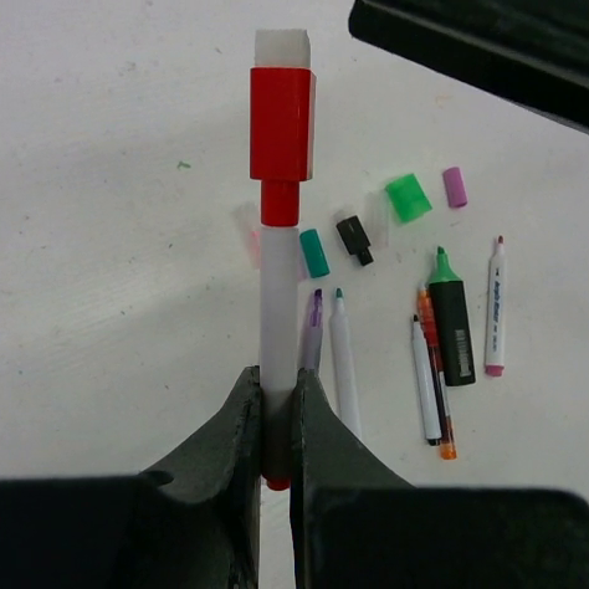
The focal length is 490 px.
How far is the orange-ended pen @ x=424, y=300 away from the green cap @ x=406, y=196?
Best guess: 3.0 inches.
What width must the gripper clear to close on the green cap @ x=406, y=196?
About 0.9 inches.
Please tell me the depth of the white pen @ x=496, y=318 as seen from the camera.
Roughly 14.4 inches.
